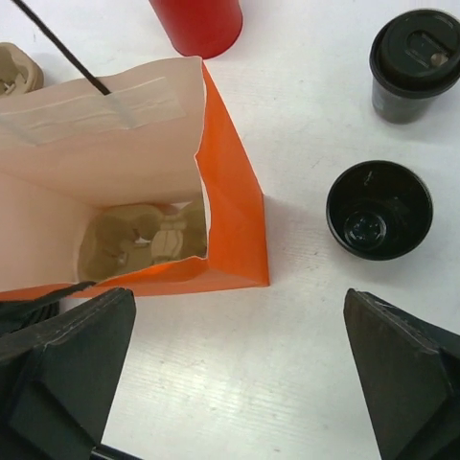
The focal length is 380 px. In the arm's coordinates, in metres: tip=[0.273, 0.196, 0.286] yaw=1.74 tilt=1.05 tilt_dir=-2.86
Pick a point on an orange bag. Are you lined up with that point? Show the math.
Orange bag: pixel (25, 174)
Going straight down, the gripper lands at: (286, 286)
Offset right in the picture ≈ -0.206 m
Offset up in the picture ≈ 0.092 m
Picture right, in the arm's axes = (cos(yaw), sin(yaw)) = (cos(1.74), sin(1.74)) = (-0.168, 0.986)
Picture up, in the arm's axes = (-sin(yaw), cos(yaw)) = (-0.986, -0.168)
Move = offset right · picture right + offset up · picture up = -0.206 · (-0.168, 0.986) + 0.092 · (-0.986, -0.168) = (-0.056, -0.219) m
New position = tip + move = (0.273, 0.196) + (-0.056, -0.219) = (0.217, -0.023) m
Length of the move = √((-0.056)² + (-0.219)²) = 0.226 m
Lined up (within 0.02 m)? 0.226 ≥ 0.02, so no
